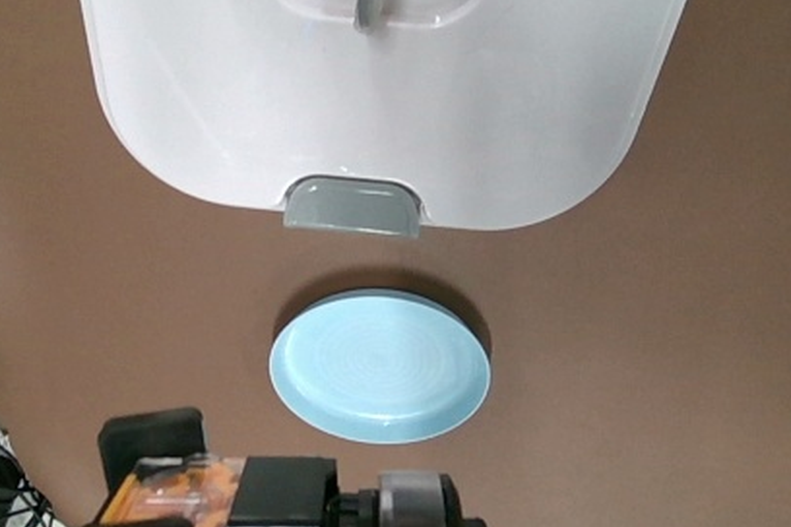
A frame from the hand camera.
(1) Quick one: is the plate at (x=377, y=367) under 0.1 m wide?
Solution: No.
